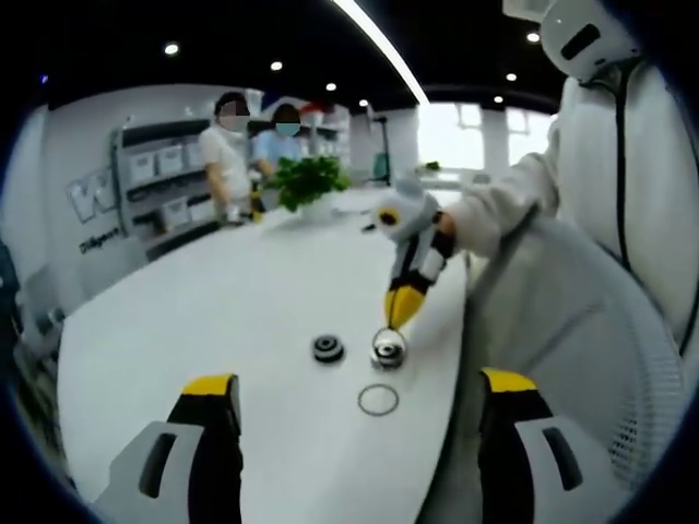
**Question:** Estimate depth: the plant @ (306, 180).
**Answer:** 86.1 centimeters

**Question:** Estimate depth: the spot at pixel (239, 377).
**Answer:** 25.8 centimeters

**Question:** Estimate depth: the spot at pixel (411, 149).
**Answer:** 446.4 centimeters

